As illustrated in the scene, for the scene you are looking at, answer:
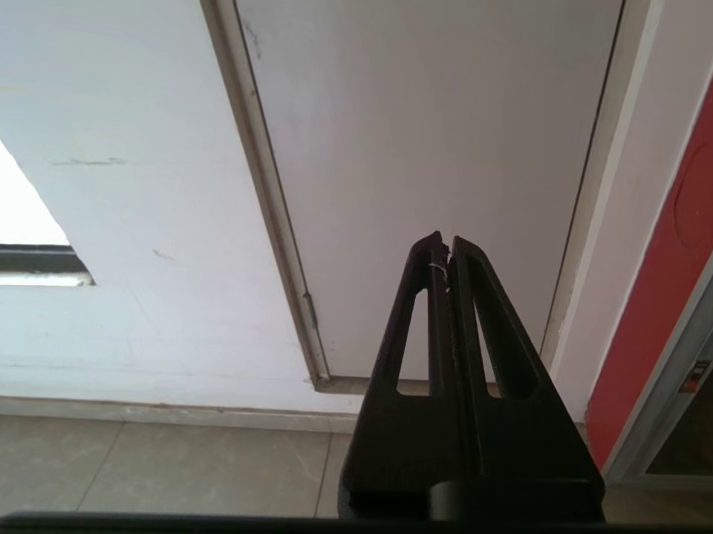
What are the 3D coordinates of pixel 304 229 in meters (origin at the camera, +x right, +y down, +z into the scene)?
(-0.087, -0.066, 0.861)

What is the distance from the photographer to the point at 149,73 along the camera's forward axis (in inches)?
26.93

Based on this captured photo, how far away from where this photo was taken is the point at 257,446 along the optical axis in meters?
1.238

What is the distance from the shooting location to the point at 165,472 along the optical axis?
1216 mm

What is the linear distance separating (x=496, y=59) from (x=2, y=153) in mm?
846

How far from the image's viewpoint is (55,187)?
84.0 cm

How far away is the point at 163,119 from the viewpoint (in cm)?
72.6

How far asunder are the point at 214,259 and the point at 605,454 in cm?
83.8

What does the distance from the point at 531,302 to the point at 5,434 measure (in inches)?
54.10

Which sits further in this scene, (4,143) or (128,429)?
(128,429)

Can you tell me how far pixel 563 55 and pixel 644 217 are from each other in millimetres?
277

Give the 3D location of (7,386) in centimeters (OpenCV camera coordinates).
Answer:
(-87.9, 30.4, 131.1)

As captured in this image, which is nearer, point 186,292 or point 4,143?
point 4,143

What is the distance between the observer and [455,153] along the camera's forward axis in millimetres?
719

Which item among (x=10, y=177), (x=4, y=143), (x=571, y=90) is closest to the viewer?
(x=571, y=90)

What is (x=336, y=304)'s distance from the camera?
98.0 cm

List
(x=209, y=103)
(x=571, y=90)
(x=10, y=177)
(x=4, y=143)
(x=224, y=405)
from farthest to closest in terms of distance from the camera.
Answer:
1. (x=224, y=405)
2. (x=10, y=177)
3. (x=4, y=143)
4. (x=209, y=103)
5. (x=571, y=90)

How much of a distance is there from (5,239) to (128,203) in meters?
0.401

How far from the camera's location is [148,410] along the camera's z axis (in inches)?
50.39

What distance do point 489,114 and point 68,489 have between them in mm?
1271

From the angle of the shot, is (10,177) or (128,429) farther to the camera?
(128,429)

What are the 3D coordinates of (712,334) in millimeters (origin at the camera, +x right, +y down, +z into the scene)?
(479, 91, 602)

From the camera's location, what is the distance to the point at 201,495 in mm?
1166
